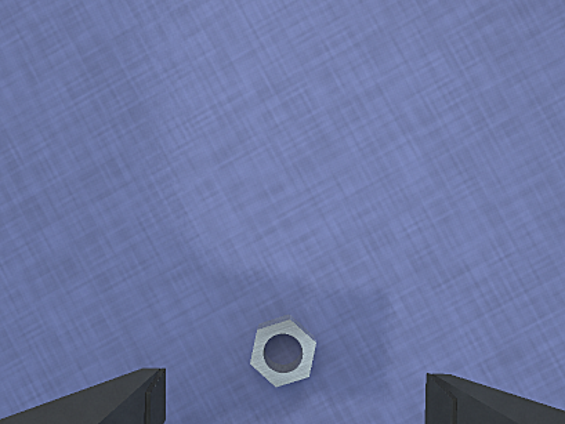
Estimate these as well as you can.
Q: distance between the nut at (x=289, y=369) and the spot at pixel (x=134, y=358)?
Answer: roughly 7 cm
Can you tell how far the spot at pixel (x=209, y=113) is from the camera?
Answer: roughly 23 cm
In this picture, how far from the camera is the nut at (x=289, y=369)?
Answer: roughly 22 cm
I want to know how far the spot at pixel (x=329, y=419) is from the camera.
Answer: roughly 23 cm
